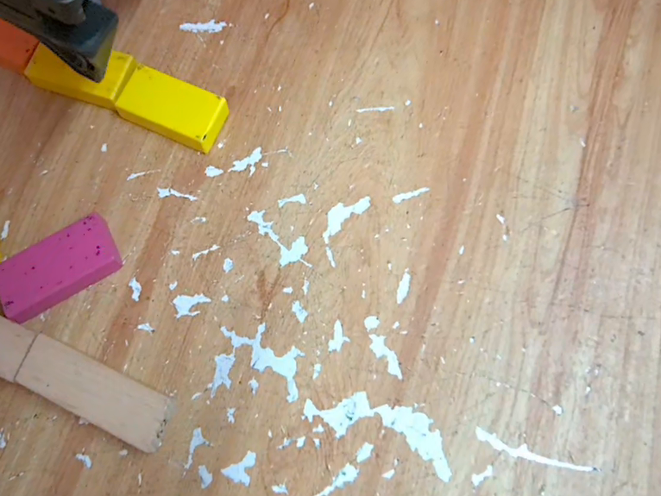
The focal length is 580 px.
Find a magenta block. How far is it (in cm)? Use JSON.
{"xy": [66, 261], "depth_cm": 29.7}
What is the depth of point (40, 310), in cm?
30.0
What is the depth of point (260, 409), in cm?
27.9
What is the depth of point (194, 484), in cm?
27.1
